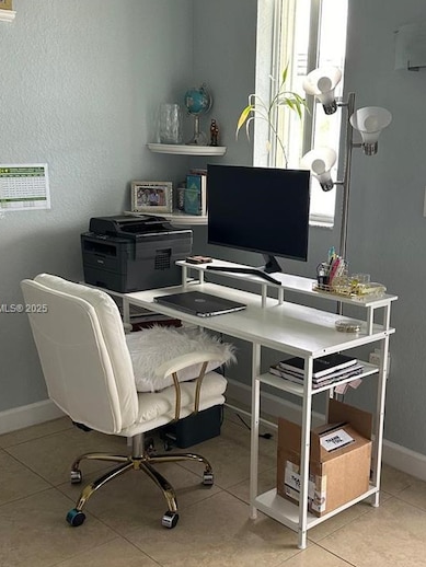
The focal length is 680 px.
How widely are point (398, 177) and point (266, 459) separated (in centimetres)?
138

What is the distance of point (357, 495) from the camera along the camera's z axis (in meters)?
2.58

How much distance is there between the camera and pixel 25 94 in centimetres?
316

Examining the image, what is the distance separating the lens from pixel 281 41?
3371 millimetres

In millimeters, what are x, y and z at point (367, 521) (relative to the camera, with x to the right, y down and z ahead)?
(596, 921, 2545)

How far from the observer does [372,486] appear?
8.71 feet

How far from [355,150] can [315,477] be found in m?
1.41

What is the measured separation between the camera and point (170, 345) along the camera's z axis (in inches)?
109

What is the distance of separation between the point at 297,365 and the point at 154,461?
744 mm

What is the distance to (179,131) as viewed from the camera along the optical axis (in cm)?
367

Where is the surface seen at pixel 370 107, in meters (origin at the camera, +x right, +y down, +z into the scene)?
(0.62, -0.69, 2.65)

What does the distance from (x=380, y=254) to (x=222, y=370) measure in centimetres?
118

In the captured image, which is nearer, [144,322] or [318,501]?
[318,501]

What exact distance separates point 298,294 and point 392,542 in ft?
4.07

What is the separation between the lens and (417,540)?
241 centimetres

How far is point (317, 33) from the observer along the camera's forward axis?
10.6 feet

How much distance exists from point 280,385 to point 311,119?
1507mm

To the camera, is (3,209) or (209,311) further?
(3,209)

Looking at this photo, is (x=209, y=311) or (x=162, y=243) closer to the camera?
(x=209, y=311)

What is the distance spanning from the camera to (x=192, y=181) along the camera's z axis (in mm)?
3590

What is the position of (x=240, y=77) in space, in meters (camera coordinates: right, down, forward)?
(0.14, -1.05, 3.49)
